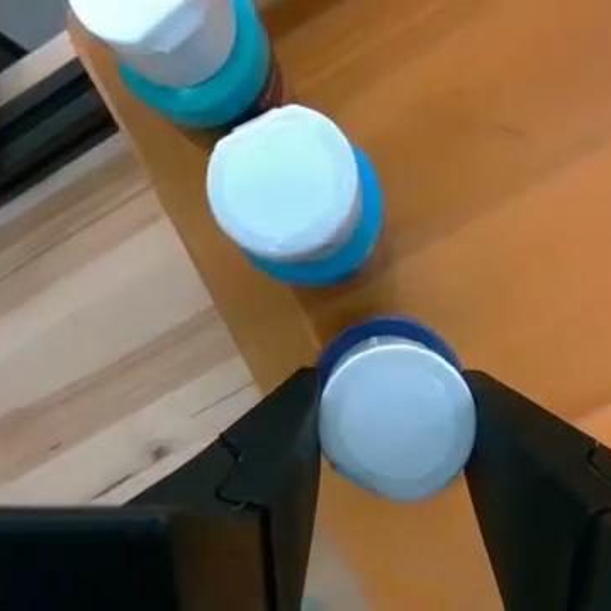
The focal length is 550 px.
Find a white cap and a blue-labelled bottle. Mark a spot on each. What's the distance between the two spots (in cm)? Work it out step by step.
White cap: pixel (285, 197), depth ≈ 9.0 cm
Blue-labelled bottle: pixel (197, 67), depth ≈ 10.6 cm
Gap in the image plane ≈ 3.4 cm
Depth gap = 10.6 - 9.0 = 1.6 cm
Total distance = √(gap in the image plane² + depth gap²) = √(3.4² + 1.6²) = 3.8 cm
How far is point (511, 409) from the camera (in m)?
0.086
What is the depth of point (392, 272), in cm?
18.9
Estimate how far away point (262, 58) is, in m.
0.122
